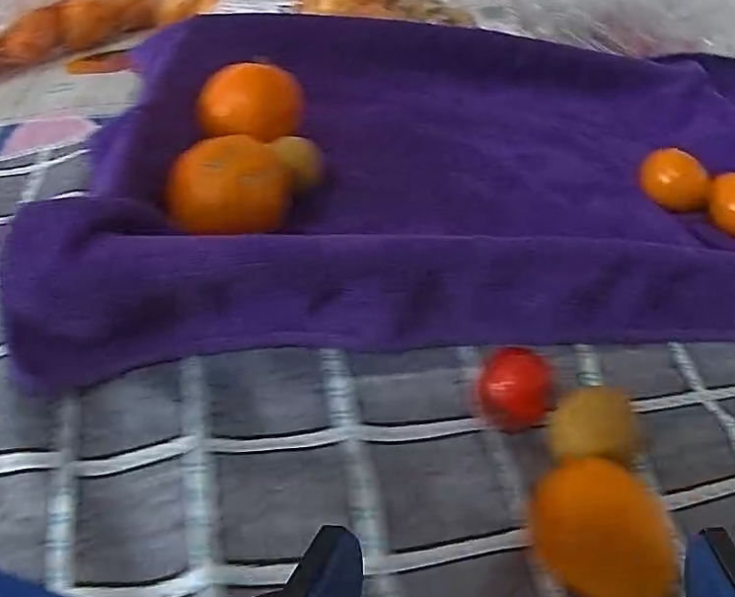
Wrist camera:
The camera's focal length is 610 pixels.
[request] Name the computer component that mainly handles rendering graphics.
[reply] The GPU
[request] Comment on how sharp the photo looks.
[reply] The photo is somewhat blurry, especially toward the bottom.
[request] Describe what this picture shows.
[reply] Orange, red and yellowish round fruits sit on a purple cloth and a grey checked fabric, with gripper tips at the bottom edge.
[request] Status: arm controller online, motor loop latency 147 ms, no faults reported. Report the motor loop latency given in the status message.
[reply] The motor loop latency is 147 ms.
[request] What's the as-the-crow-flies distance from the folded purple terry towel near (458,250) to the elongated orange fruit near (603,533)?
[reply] 88 millimeters
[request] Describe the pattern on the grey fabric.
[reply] A grid of white lines
